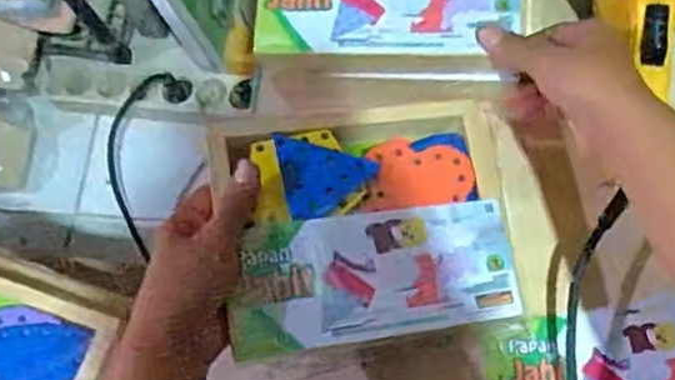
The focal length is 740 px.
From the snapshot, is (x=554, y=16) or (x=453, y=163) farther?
(x=554, y=16)

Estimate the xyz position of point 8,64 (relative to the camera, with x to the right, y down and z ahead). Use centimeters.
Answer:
(-38.4, -14.6, 96.5)

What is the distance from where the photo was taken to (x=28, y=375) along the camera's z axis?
53.8cm

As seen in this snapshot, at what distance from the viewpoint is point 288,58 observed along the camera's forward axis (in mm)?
529

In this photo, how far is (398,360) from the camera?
0.53 m

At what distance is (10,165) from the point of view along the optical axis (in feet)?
3.24

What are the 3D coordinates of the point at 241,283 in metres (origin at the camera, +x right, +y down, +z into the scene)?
(-0.056, 0.057, 0.460)

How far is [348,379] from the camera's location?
52.5 cm

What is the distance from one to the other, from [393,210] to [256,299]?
103 millimetres

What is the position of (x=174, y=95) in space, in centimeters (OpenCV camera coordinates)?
(-19.2, -11.2, 95.1)

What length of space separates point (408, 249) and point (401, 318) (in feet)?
0.15

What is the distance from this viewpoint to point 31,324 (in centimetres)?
54.8

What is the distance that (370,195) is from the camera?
48.9 centimetres

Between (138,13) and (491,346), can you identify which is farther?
(138,13)

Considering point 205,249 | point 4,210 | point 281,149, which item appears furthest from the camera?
point 4,210

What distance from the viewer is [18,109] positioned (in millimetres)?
980

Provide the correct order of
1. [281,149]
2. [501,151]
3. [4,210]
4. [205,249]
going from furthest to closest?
[4,210]
[501,151]
[281,149]
[205,249]

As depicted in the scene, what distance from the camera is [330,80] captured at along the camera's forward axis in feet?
1.74

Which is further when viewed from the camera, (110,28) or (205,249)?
(110,28)

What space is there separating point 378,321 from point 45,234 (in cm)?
63.2

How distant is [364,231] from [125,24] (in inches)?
25.53

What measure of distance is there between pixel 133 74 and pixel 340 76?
547 mm

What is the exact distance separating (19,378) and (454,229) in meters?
0.31
